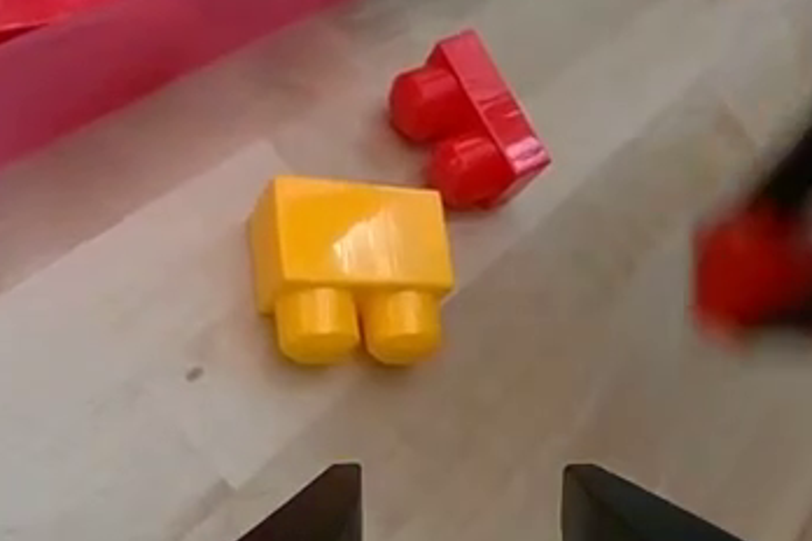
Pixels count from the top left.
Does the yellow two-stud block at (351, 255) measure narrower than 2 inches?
no
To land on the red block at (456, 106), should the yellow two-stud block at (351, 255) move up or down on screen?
up
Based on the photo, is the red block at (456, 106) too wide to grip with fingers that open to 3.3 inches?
no
